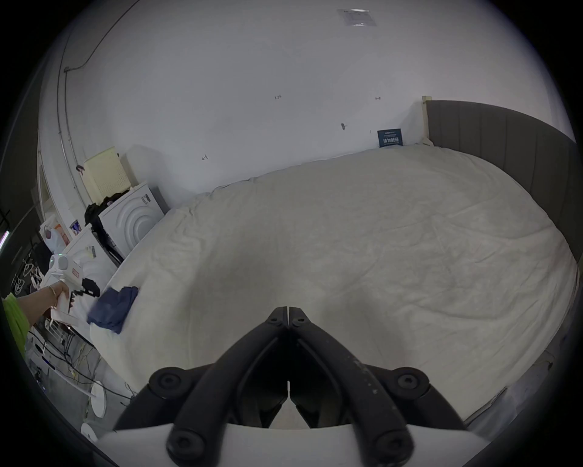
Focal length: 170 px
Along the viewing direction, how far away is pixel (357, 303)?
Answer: 0.243 m
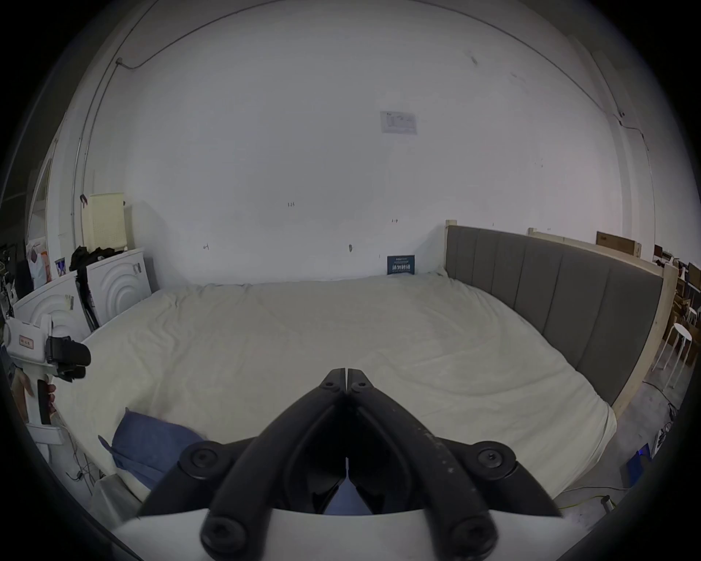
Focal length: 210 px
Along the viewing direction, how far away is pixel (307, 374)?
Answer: 0.454 m
